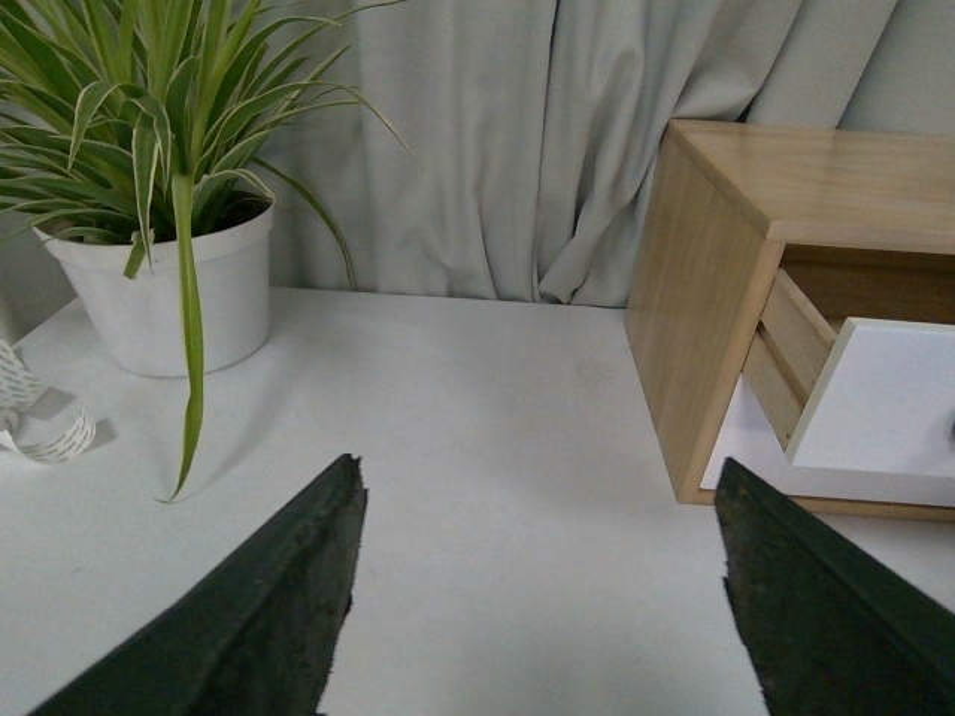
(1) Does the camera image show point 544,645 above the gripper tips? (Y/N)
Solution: N
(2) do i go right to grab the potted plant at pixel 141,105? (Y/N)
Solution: N
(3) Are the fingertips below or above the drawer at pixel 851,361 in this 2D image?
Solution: Below
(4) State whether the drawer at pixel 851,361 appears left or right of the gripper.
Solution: Right
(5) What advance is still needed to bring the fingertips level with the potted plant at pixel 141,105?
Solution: 29.3 centimeters
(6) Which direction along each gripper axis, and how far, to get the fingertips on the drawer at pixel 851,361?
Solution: Right by 15.1 centimeters, then down by 5.5 centimeters, then forward by 14.2 centimeters
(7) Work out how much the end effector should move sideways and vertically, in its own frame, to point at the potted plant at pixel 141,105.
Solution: Left by 20.2 centimeters, then up by 3.0 centimeters
